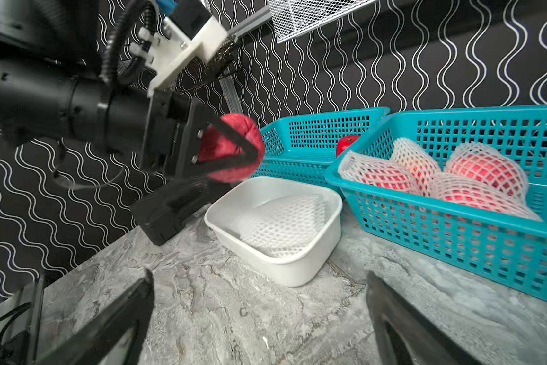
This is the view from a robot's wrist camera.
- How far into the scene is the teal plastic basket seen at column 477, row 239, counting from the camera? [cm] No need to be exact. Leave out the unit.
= 21
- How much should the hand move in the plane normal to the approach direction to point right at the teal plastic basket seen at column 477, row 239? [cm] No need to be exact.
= right by 21, down by 7
